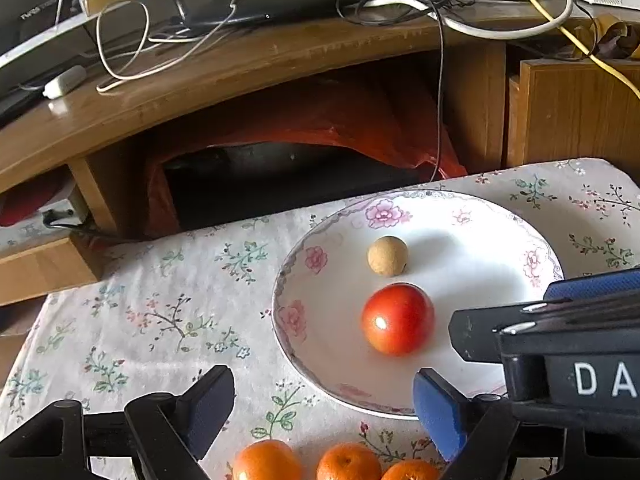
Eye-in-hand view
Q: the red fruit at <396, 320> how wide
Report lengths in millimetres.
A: Close to 42 millimetres.
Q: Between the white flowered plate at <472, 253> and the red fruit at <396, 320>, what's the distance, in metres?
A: Somewhere around 0.098 metres.
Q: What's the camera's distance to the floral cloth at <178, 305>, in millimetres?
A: That's 327 millimetres.
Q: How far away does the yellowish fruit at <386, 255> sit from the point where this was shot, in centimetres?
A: Its depth is about 28.6 centimetres.
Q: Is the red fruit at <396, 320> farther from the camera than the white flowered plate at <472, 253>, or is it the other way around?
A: I think the white flowered plate.
